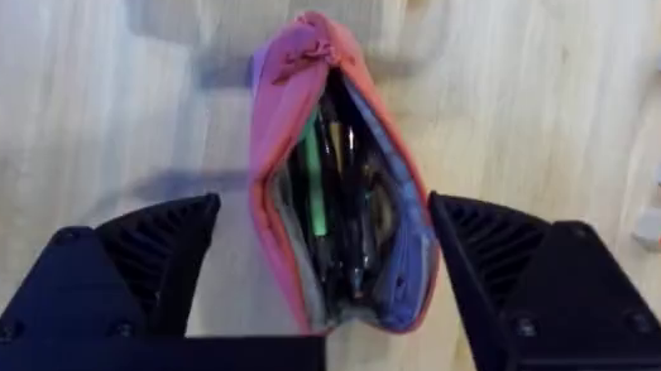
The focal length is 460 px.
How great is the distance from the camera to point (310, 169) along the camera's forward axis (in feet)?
1.090

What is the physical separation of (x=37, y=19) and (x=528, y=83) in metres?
0.383

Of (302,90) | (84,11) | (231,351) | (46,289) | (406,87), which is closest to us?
(231,351)

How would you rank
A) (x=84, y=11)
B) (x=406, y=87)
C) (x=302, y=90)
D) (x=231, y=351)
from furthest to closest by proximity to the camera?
(x=406, y=87)
(x=84, y=11)
(x=302, y=90)
(x=231, y=351)

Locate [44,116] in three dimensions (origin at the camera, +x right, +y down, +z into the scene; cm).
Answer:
(-20.3, -4.9, 32.2)

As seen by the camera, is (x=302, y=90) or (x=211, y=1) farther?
(x=211, y=1)

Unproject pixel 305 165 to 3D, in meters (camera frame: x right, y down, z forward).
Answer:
(-0.018, -0.014, 0.332)

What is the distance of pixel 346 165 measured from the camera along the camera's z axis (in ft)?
1.089

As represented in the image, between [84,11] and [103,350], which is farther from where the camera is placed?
[84,11]

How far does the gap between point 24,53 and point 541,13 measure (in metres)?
0.402

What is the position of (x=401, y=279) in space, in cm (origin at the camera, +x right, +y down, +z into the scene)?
(4.9, 6.6, 32.8)

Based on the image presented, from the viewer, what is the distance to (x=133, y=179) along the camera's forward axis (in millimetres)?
338

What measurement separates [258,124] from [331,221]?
0.287ft

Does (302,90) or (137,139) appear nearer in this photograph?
(302,90)

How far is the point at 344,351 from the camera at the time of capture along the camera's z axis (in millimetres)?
384

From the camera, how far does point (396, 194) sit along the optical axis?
307mm

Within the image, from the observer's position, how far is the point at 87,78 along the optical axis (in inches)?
12.77

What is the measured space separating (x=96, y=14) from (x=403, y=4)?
230mm

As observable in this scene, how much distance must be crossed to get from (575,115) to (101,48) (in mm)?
387

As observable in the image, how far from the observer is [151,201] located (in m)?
0.342

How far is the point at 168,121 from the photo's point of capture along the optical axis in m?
0.338

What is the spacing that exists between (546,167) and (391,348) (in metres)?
0.204

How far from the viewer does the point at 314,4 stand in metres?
0.350
